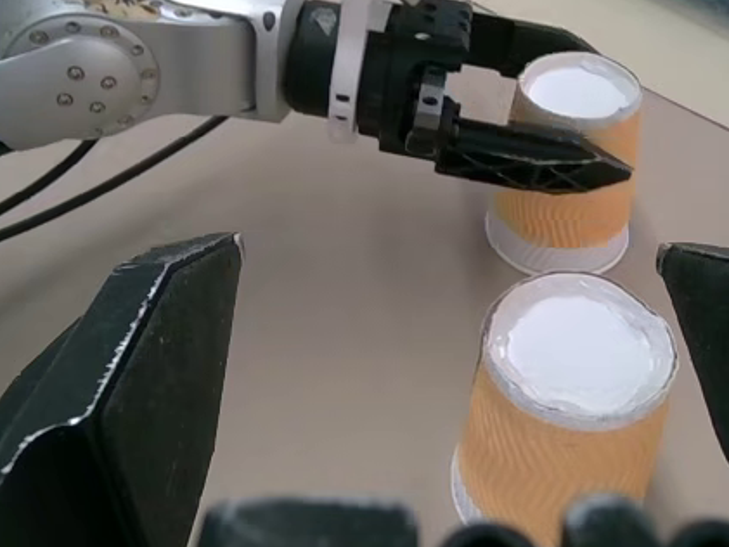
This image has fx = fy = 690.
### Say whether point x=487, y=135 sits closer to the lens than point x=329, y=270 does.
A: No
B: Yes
B

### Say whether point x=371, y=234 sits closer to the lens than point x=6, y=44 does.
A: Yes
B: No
B

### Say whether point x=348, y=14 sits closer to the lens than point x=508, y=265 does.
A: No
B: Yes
B

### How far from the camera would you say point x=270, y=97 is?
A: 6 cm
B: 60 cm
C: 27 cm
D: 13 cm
C

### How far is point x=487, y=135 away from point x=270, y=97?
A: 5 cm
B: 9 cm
B

